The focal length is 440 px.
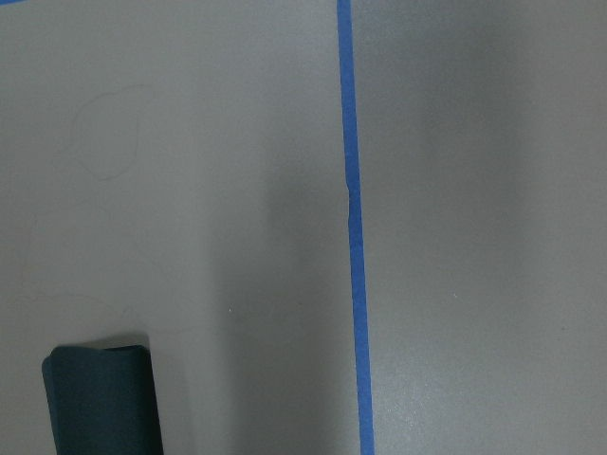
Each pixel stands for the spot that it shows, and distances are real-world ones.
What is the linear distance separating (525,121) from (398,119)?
0.274 feet

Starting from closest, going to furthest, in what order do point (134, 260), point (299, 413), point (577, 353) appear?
1. point (577, 353)
2. point (299, 413)
3. point (134, 260)

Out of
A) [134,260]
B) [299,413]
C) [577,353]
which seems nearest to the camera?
[577,353]

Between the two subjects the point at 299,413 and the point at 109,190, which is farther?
the point at 109,190

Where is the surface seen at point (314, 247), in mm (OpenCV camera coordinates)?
(8, 16, 322)

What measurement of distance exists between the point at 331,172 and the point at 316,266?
0.229 ft

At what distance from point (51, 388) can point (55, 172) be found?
0.180 meters

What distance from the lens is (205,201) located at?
1.107 feet

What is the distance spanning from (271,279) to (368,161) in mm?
112

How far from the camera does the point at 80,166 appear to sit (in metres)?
0.357

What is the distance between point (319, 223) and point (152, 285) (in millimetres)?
143

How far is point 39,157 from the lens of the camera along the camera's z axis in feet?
1.194

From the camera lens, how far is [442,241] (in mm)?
305

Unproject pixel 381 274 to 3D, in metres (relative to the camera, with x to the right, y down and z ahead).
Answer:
(0.056, 0.035, 0.313)

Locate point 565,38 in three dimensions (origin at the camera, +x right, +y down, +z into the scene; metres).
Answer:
(0.173, -0.124, 0.288)

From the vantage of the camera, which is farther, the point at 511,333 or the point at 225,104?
the point at 225,104

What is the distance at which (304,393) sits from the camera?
1.067ft

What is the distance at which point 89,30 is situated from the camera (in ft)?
1.158

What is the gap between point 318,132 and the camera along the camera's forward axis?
0.320 metres

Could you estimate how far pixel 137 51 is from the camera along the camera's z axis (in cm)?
34.6

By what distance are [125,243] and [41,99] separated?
0.465 feet

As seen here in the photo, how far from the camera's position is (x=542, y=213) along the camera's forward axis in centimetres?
29.2

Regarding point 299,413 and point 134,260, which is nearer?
point 299,413
